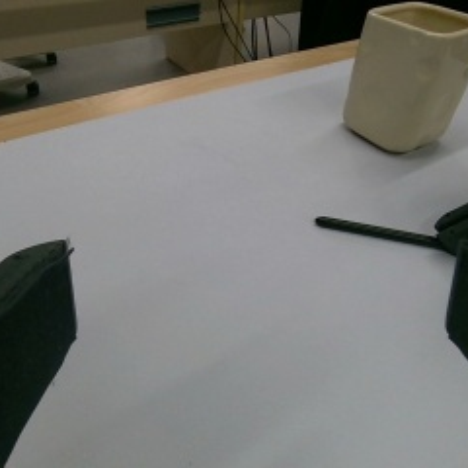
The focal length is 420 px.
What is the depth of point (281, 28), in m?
2.05
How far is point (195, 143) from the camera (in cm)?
39.4
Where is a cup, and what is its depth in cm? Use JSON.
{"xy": [422, 38], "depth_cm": 32.0}
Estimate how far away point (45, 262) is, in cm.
8.4
